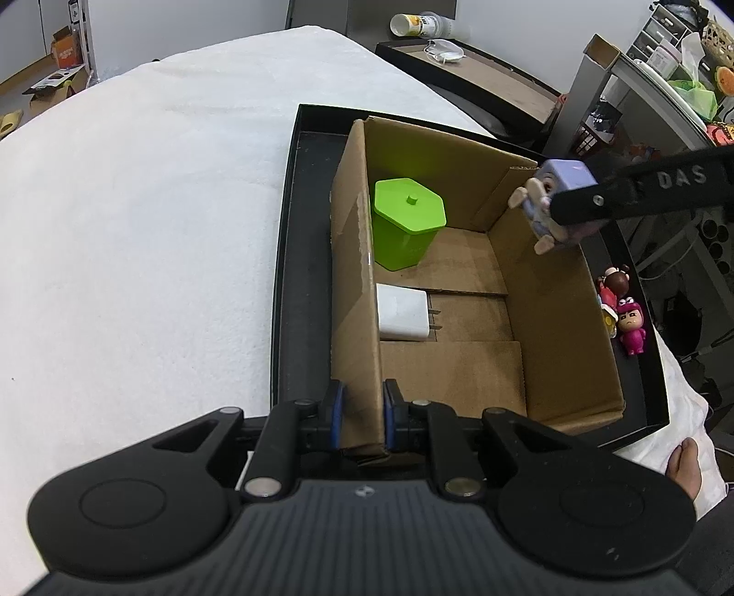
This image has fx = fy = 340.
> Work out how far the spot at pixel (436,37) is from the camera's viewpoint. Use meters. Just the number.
0.676
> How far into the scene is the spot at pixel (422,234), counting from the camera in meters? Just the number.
0.236
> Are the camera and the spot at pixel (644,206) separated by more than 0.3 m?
no
